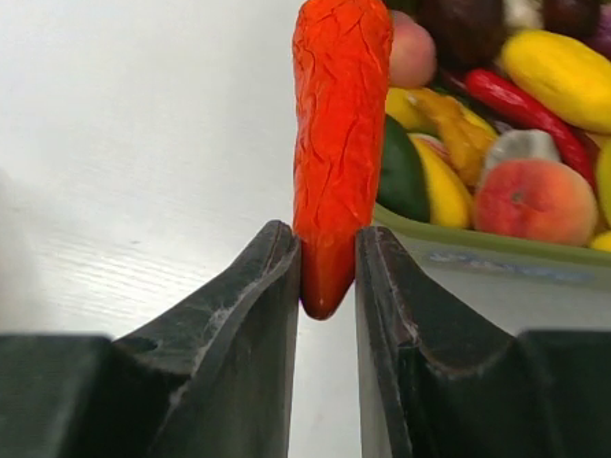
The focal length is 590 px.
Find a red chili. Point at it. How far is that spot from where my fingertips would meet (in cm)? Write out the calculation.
Where the fingertips would meet: at (328, 230), depth ~ 14.9 cm
Red chili: at (522, 111), depth ~ 48.4 cm
Forward = object depth - fingertip depth = 48.4 - 14.9 = 33.5 cm
Right of the fingertips ~ 15.4 cm
Down from the fingertips ~ -5.6 cm
Total distance = sqrt(forward**2 + right**2 + down**2) = sqrt(33.5**2 + 15.4**2 + (-5.6)**2) = 37.3 cm
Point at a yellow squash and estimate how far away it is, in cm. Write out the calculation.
Position in the image: (554, 67)
Edges: (552, 111), (595, 53)
Size in the image = sqrt((595 - 552)**2 + (111 - 53)**2) = 72 px
True size ~ 5.7 cm
Depth = focal length * true size / size in the image = 590 * 5.7 / 72 = 46.7 cm
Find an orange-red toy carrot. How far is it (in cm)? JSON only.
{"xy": [344, 17], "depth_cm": 16.8}
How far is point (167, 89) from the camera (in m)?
0.559
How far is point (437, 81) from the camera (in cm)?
54.2
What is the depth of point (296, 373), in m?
0.470
